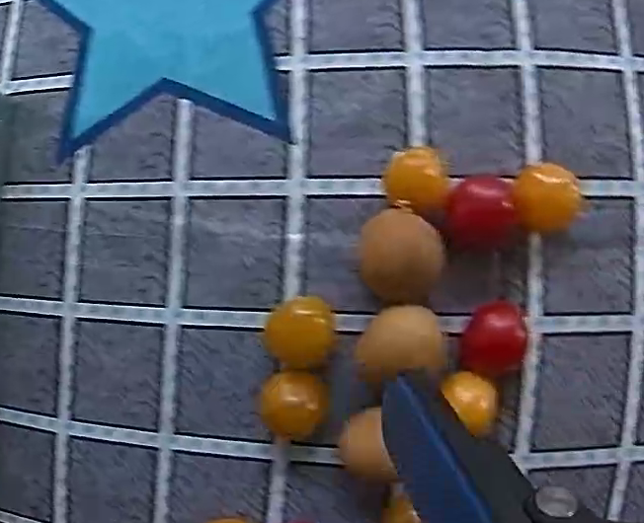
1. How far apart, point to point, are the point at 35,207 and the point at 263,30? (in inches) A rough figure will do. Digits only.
4
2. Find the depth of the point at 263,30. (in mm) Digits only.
202
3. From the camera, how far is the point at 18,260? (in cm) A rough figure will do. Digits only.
21
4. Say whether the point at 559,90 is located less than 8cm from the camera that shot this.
No.
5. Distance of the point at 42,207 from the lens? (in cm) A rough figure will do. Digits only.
21
